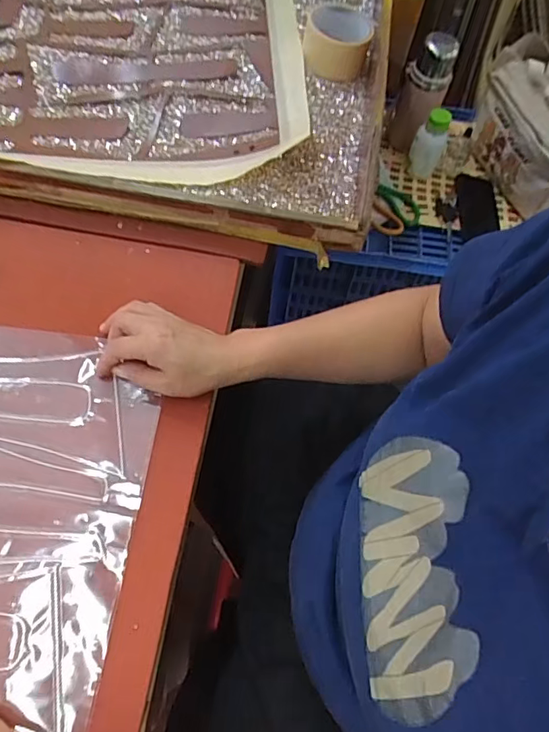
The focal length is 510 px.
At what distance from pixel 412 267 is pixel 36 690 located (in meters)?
0.83

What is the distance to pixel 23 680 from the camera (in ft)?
1.23

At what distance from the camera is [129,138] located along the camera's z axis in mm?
612

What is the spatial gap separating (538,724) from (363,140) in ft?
1.99

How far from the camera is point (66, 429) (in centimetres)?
46.3

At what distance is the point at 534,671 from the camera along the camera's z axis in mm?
215

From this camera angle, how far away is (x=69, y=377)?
48.1cm

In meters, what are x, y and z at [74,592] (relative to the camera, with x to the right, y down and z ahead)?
(-0.158, 0.179, 0.402)

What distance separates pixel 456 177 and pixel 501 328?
2.692 feet

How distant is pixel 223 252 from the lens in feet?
1.81

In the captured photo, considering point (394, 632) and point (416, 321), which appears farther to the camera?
point (416, 321)

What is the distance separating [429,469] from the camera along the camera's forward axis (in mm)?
302

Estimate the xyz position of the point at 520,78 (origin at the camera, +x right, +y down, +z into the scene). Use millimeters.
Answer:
(405, -475, 839)

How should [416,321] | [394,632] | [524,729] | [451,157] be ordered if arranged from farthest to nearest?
[451,157], [416,321], [394,632], [524,729]

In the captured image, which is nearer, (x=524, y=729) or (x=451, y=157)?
(x=524, y=729)

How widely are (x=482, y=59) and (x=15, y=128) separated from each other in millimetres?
1216

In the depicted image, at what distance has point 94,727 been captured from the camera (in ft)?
1.20

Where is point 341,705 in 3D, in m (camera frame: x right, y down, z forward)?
(0.054, 0.272, 0.408)

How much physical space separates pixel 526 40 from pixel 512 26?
0.49 m

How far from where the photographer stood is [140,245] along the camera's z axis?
1.827 feet

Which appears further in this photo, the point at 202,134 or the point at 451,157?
the point at 451,157

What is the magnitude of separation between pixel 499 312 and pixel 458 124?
895 mm

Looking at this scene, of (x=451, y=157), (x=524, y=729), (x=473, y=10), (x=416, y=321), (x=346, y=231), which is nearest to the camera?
(x=524, y=729)
